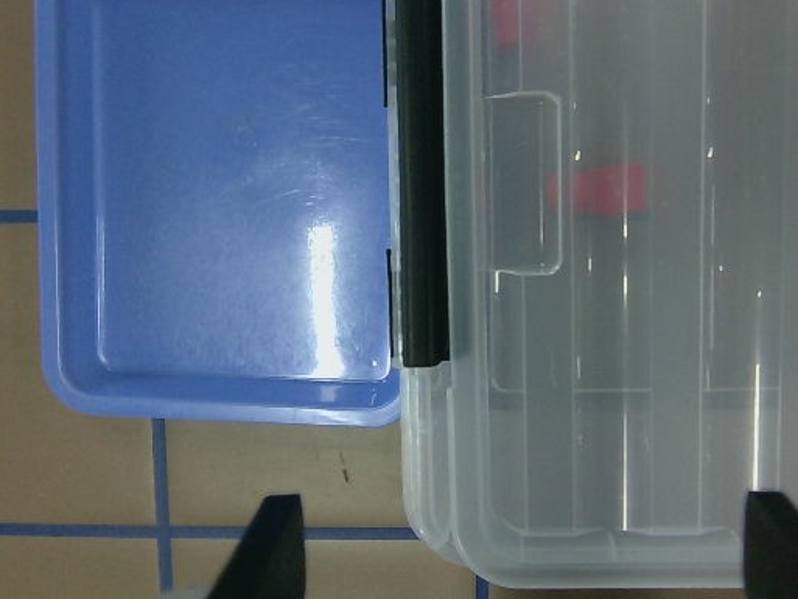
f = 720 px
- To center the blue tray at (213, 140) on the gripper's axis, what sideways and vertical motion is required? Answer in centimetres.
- To center the blue tray at (213, 140) on the tool axis, the gripper moves 19.3 centimetres left and 9.1 centimetres up.
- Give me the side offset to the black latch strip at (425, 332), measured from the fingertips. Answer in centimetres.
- 3.4 centimetres left to line up with the black latch strip at (425, 332).
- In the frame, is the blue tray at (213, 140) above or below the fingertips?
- The blue tray at (213, 140) appears above the fingertips in the frame.
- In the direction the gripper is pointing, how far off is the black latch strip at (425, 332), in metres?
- 0.176 metres forward.
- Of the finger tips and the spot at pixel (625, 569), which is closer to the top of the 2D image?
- The finger tips are nearer the top of the 2D image than the spot at pixel (625, 569).
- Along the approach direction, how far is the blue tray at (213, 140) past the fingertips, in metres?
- Looks like 0.354 metres.
